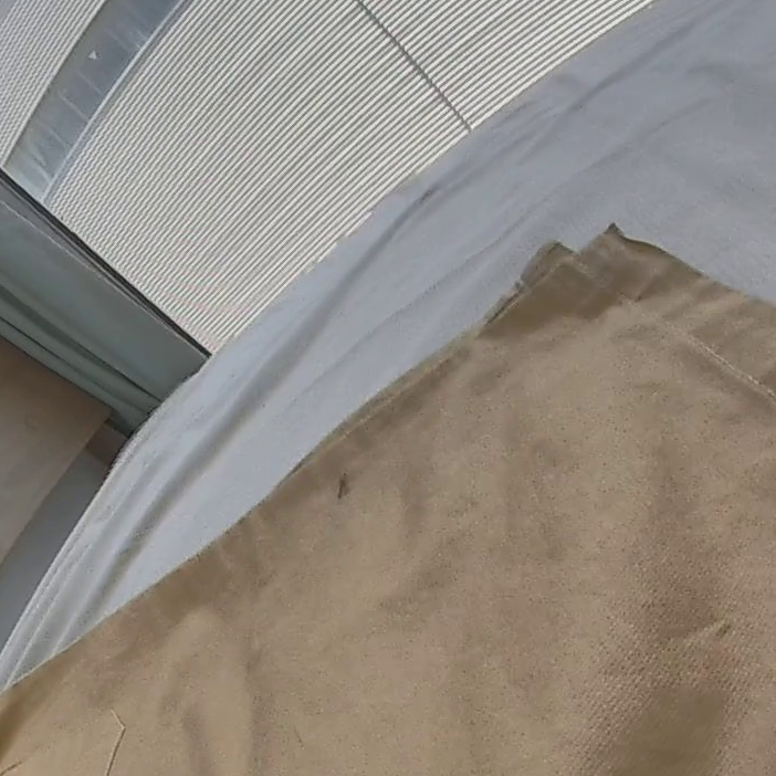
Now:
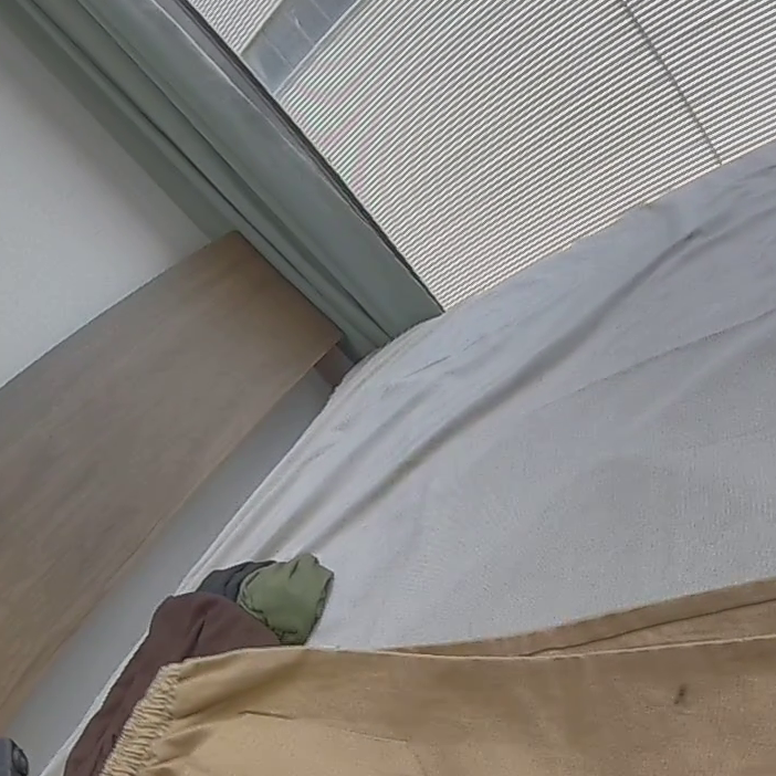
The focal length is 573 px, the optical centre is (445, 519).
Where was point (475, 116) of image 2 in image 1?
[204, 138]
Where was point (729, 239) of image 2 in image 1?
[470, 181]
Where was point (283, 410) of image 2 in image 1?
[51, 509]
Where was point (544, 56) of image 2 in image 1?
[265, 57]
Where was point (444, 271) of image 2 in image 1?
[205, 316]
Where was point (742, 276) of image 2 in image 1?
[482, 207]
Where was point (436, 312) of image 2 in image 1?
[203, 360]
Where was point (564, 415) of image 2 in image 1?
[272, 441]
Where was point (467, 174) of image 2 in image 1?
[206, 203]
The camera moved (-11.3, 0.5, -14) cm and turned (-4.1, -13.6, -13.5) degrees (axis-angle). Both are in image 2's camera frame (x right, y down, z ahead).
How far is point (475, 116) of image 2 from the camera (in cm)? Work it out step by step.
Same point in image 1: (204, 138)
Lens distortion: too large to triangulate
Depth by eye ~ 104.4 cm
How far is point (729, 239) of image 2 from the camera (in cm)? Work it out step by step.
Same point in image 1: (470, 181)
Lens distortion: too large to triangulate
Depth by eye ~ 55.8 cm
